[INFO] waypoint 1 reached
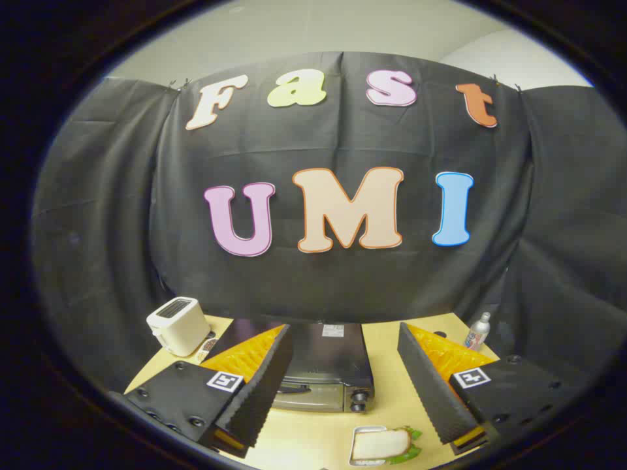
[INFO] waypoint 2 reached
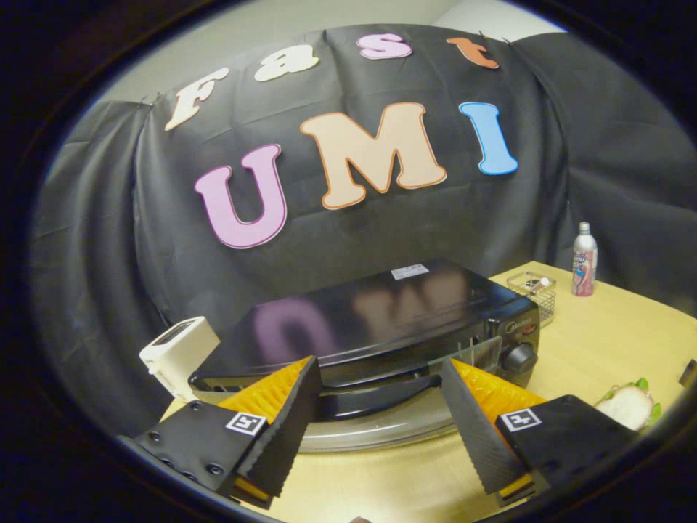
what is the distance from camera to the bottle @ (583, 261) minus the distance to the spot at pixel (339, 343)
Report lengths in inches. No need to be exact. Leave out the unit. 6
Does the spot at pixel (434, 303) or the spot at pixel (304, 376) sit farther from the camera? spot at pixel (434, 303)
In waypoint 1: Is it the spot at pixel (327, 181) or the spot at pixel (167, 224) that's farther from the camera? spot at pixel (167, 224)
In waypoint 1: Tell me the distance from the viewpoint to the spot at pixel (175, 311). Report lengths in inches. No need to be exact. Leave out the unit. 22
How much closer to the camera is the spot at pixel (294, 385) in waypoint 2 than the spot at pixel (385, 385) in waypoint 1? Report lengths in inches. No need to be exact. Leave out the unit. 12
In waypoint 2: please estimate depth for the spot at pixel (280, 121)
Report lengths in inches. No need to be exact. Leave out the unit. 22
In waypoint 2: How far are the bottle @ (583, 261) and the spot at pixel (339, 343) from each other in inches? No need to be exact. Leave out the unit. 21
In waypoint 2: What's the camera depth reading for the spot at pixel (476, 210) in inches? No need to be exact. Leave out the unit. 24
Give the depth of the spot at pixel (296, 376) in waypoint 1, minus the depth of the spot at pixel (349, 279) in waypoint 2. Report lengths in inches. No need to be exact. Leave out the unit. -14
